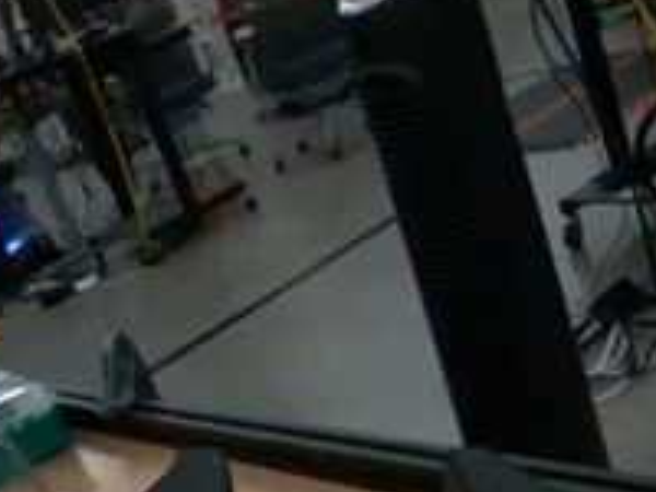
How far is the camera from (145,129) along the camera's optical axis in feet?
16.28

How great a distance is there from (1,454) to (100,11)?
155.53 inches

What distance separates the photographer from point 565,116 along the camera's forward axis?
171.87 inches

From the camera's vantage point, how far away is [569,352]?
111.0 centimetres

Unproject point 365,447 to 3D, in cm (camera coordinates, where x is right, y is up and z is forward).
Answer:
(1.7, -9.9, 52.0)

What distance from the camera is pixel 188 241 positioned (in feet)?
15.59

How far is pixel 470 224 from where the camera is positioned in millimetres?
1025

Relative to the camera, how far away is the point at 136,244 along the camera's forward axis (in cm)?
468.2

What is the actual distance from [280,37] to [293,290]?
2.09 m

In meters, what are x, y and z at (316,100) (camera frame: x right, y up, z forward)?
(-0.075, 0.733, 5.457)

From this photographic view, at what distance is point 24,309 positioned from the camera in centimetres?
451.2

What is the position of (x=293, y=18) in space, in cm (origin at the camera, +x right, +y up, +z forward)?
(-18.6, 111.9, 532.2)

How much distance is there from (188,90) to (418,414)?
2864 mm

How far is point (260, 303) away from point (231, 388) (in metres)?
0.66

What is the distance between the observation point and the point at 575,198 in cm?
304.8

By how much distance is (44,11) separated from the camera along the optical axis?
424.6cm

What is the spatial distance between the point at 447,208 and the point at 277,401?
5.851ft

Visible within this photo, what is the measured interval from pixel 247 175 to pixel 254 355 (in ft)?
7.51
